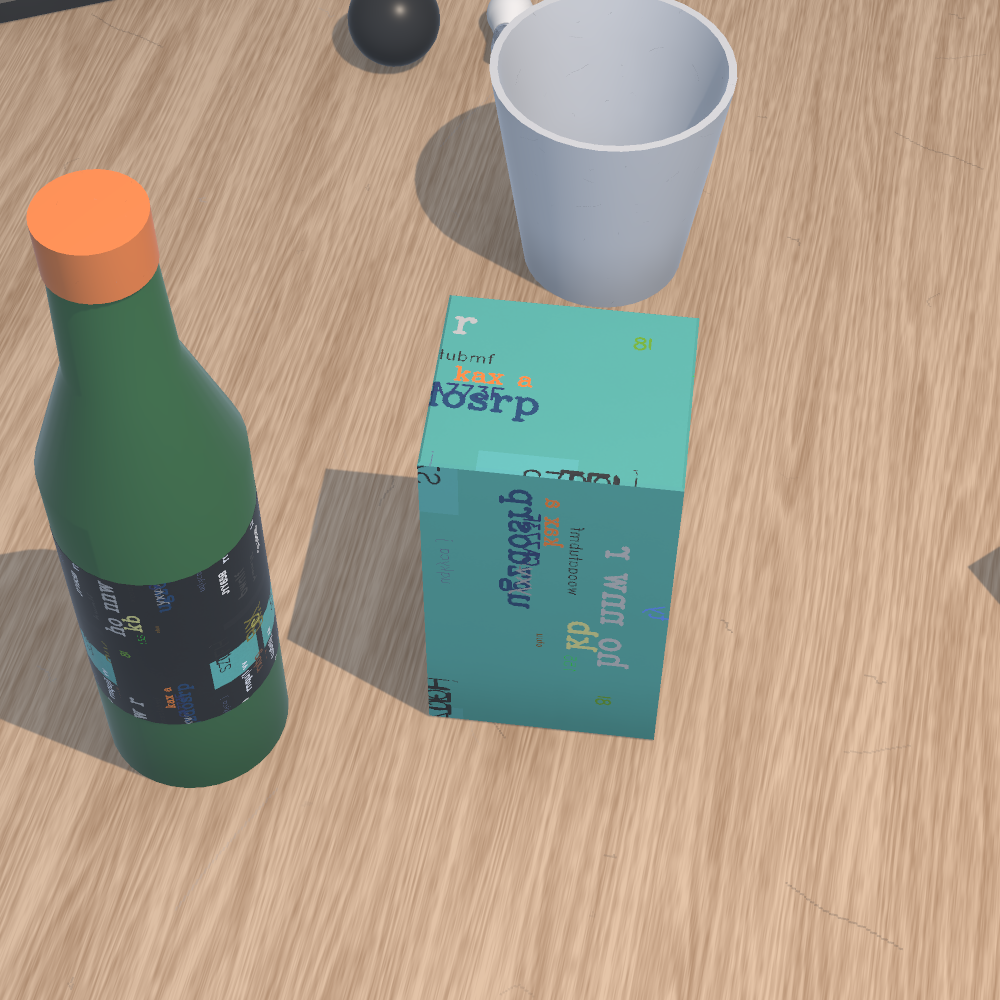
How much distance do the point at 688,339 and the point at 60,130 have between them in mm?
368

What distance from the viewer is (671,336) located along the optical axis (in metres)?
0.591

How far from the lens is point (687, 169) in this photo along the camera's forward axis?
2.376ft

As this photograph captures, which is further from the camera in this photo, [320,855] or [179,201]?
[179,201]

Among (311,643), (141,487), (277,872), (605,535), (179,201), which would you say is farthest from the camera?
(179,201)

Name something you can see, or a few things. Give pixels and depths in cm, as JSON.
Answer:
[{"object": "bottle", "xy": [151, 500], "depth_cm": 53.8}, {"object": "box", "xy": [553, 512], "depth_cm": 57.2}]

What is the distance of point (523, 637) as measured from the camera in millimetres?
625

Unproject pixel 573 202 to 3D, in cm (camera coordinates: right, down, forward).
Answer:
(2.7, -10.9, 73.0)

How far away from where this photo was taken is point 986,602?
69.8 cm

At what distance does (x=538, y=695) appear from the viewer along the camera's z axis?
0.650 m

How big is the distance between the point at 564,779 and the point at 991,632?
0.160 m

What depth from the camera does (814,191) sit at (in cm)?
82.4

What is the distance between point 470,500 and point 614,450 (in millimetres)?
44

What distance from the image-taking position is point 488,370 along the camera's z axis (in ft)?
1.912

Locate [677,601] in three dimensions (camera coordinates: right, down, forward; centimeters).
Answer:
(6.2, 3.5, 69.8)

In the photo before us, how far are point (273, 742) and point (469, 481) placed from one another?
0.144 meters

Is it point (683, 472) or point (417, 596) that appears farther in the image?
point (417, 596)

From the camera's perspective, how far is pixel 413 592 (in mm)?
700
